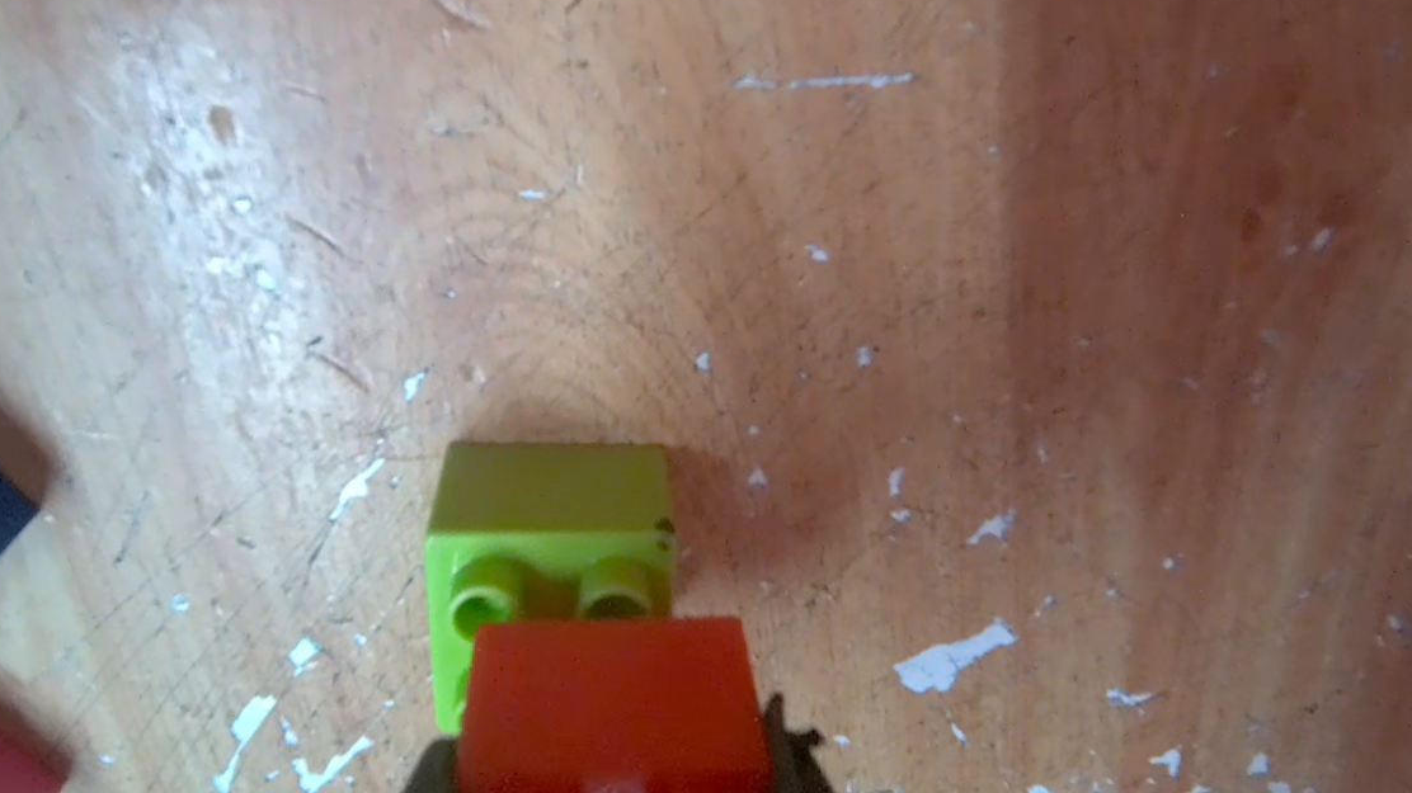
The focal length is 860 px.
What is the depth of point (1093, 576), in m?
0.136
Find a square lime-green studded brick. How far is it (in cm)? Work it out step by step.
Position in the image: (552, 519)
Opposite edges: (428, 588), (672, 588)
Apparent size = 672 - 428 = 244 px
Physical size ≈ 3.1 cm
Distance = focal length · physical size / apparent size = 860 · 3.1 / 244 = 10.9 cm
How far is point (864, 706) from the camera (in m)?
0.144
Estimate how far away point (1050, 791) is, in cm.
15.3
